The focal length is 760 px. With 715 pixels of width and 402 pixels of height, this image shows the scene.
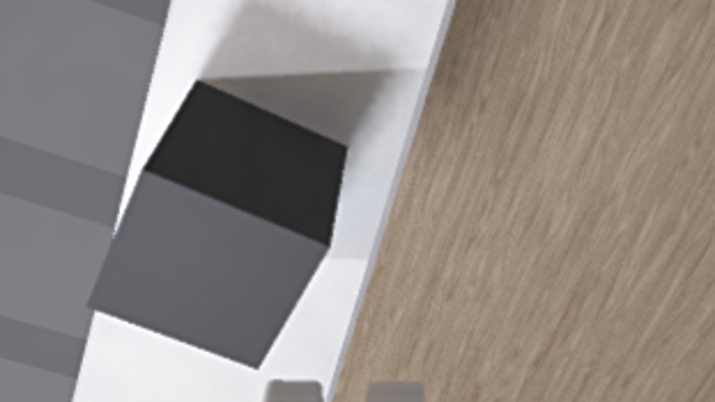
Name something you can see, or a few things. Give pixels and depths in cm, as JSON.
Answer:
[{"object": "block", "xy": [224, 228], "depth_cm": 14.4}]

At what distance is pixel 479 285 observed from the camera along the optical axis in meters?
1.19

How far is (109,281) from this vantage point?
0.15 metres

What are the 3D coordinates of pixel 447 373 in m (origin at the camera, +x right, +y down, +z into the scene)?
(0.154, 0.289, 1.303)

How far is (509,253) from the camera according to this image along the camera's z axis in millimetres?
1149

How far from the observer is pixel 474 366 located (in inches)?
50.76

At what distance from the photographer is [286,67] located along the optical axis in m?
0.16

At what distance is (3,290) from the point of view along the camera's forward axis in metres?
0.21

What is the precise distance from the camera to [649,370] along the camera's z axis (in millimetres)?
1267

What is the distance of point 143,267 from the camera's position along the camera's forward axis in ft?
0.49
